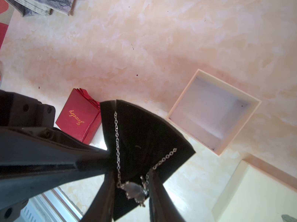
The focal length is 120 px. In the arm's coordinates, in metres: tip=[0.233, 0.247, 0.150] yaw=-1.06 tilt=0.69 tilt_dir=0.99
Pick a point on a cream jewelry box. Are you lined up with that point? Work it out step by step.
Cream jewelry box: at (208, 108)
Where the gripper would land if it went straight down: (130, 178)
Offset right in the image ≈ 0.080 m
Offset up in the image ≈ 0.065 m
Image right, in the arm's axes = (cos(yaw), sin(yaw)) = (cos(-1.06), sin(-1.06)) = (0.489, -0.872)
Image up, in the arm's axes = (-sin(yaw), cos(yaw)) = (0.872, 0.489)
Move = offset right × image right + offset up × image up = 0.080 × (0.489, -0.872) + 0.065 × (0.872, 0.489) = (0.096, -0.038) m
Target = tip + move = (0.233, 0.247) + (0.096, -0.038) = (0.329, 0.209) m
Distance to move = √(0.096² + (-0.038)²) = 0.103 m
Lined up (within 0.02 m)? 0.103 ≥ 0.02, so no
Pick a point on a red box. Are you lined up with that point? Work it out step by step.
Red box: at (79, 121)
Where the gripper would land if it went straight down: (130, 178)
Offset right in the image ≈ -0.149 m
Offset up in the image ≈ 0.046 m
Image right, in the arm's axes = (cos(yaw), sin(yaw)) = (cos(-1.06), sin(-1.06)) = (0.489, -0.872)
Image up, in the arm's axes = (-sin(yaw), cos(yaw)) = (0.872, 0.489)
Move = offset right × image right + offset up × image up = -0.149 × (0.489, -0.872) + 0.046 × (0.872, 0.489) = (-0.033, 0.152) m
Target = tip + move = (0.233, 0.247) + (-0.033, 0.152) = (0.200, 0.399) m
Distance to move = √((-0.033)² + 0.152²) = 0.156 m
Lined up (within 0.02 m)? 0.156 ≥ 0.02, so no
